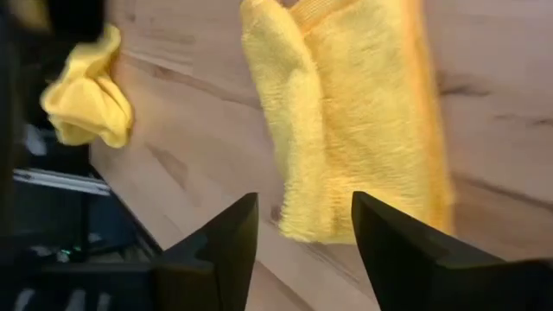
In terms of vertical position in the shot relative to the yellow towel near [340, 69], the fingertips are further down.
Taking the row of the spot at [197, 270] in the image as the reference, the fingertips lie above it.
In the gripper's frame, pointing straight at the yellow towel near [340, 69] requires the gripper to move up.
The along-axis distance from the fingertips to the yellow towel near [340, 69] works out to 0.07 m.
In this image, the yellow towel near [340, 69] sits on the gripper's right.
